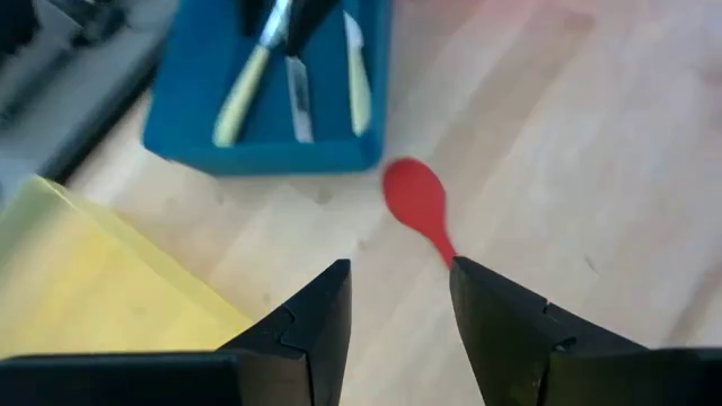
(1) which way to nudge the arm for the red spoon, left or right
Options: right | left
Solution: right
(2) how far ahead along the gripper direction is the red spoon
Options: 10.9 cm | 15.6 cm
Solution: 15.6 cm
